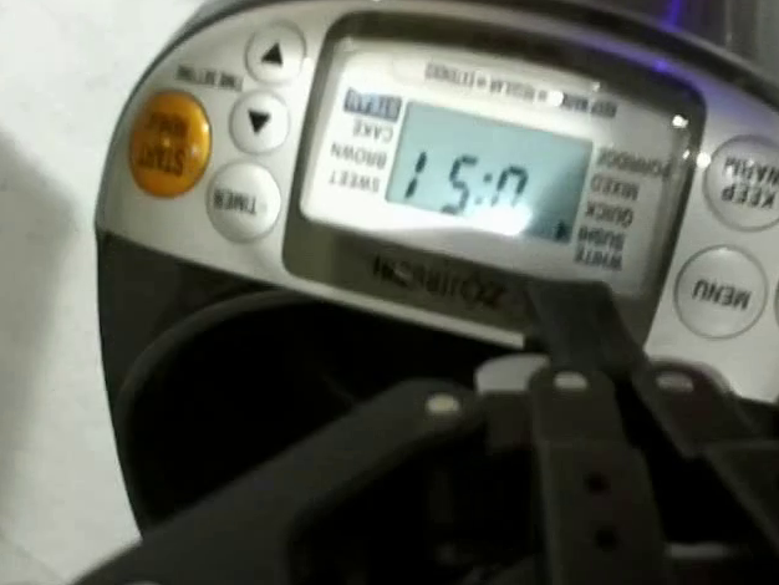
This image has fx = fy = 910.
Question: The display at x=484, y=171 doesn't move. Which way, right or left, does the orange button need to travel in the image to reach it?
Answer: right

Question: The display wider than 4.3 cm? Answer yes or no.
Answer: no

